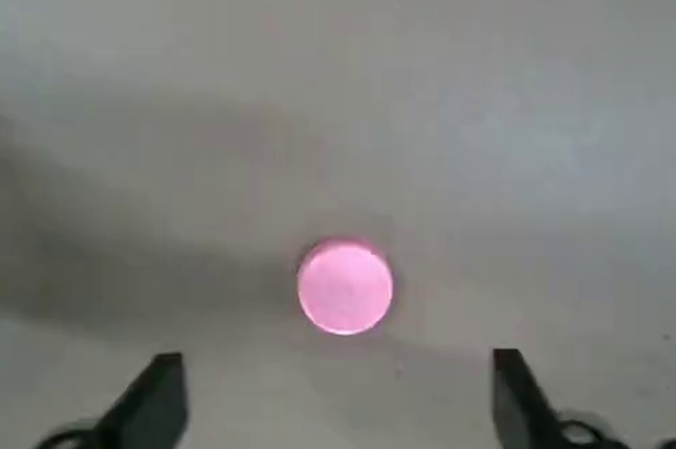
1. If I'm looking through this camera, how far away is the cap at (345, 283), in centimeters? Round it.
23
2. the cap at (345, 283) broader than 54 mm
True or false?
False.
